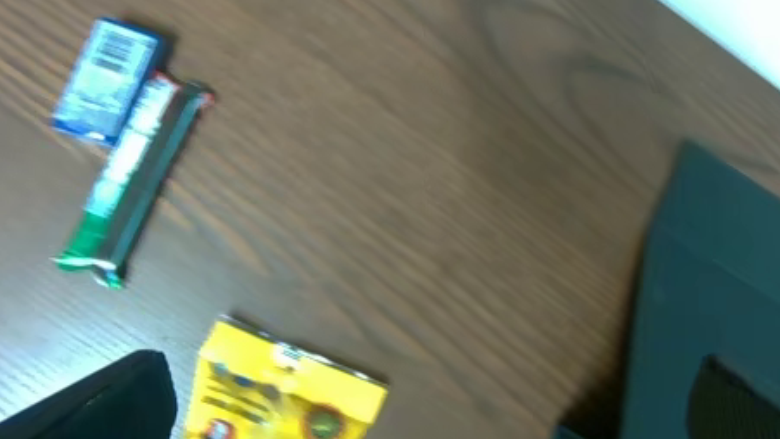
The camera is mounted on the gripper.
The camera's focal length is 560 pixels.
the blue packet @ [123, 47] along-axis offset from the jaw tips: 28 centimetres
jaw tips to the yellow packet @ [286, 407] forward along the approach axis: 18 centimetres
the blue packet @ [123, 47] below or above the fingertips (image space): above
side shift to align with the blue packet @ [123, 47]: 19 centimetres to the left
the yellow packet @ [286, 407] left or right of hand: left
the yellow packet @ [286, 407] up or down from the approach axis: down
